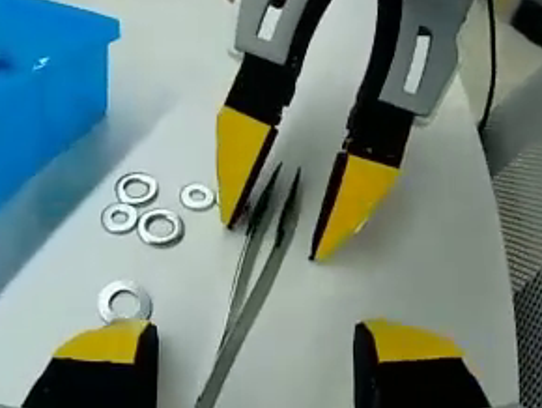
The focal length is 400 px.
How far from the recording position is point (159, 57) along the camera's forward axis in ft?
0.837

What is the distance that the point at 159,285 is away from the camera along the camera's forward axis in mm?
144

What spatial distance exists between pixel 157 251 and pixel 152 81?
0.128 metres

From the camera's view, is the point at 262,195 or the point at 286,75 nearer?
the point at 286,75

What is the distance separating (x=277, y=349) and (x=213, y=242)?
0.052 metres

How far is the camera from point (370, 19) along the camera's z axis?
0.416 metres

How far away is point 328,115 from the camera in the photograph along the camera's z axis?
24.8cm

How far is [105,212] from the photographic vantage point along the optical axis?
159 millimetres

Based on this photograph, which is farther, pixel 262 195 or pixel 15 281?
pixel 262 195

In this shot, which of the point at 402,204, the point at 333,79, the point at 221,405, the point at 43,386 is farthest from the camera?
the point at 333,79

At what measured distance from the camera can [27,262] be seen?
0.436 feet

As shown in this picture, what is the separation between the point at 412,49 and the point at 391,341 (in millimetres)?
101

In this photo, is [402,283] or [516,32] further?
[516,32]

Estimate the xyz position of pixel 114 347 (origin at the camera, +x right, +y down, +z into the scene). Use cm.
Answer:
(-4.0, 3.8, 9.3)

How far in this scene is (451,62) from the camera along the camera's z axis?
13.1 cm

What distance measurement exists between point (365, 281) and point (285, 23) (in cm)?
11.1

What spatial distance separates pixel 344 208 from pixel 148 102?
135mm

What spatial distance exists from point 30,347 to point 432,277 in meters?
0.169

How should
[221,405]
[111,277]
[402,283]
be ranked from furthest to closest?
[402,283] → [111,277] → [221,405]

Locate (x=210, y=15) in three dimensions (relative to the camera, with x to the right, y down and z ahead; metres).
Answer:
(-0.054, -0.167, 0.322)

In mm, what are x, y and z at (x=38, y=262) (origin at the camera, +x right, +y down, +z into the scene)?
(-90, 26, 135)

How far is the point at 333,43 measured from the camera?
1.092 feet

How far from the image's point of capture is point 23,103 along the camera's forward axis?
13.1 centimetres
